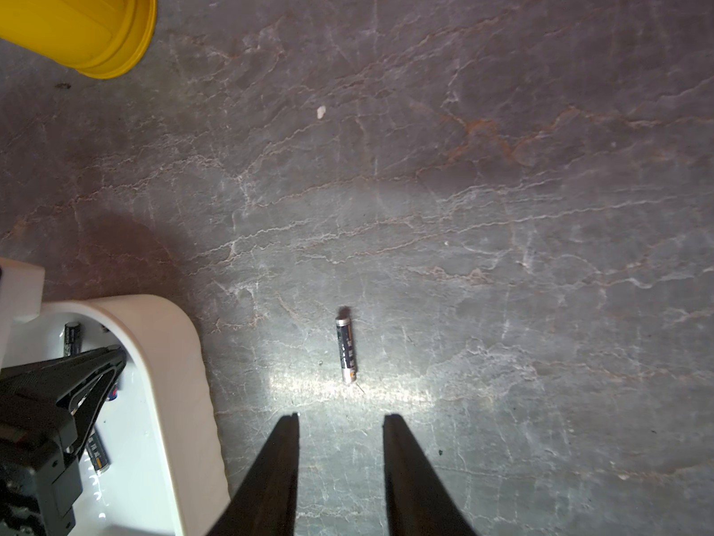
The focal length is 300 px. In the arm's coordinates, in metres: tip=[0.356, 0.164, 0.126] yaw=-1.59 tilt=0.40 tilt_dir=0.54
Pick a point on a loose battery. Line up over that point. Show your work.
Loose battery: at (345, 351)
Where the gripper would land: (373, 319)
Offset right in the image: about -0.018 m
Offset up in the image: about -0.019 m
Image right, in the arm's axes = (cos(yaw), sin(yaw)) = (cos(-1.59), sin(-1.59)) = (-0.019, -1.000)
Image up, in the arm's axes = (-sin(yaw), cos(yaw)) = (1.000, -0.019)
Move = offset right * image right + offset up * image up = -0.018 * (-0.019, -1.000) + (-0.019) * (1.000, -0.019) = (-0.019, 0.018) m
Goal = tip + move = (0.356, 0.164) + (-0.019, 0.018) = (0.337, 0.182) m
Length of the move = sqrt((-0.019)^2 + 0.018^2) = 0.026 m
Lined up to begin with (within 0.02 m)? 0.026 >= 0.02, so no
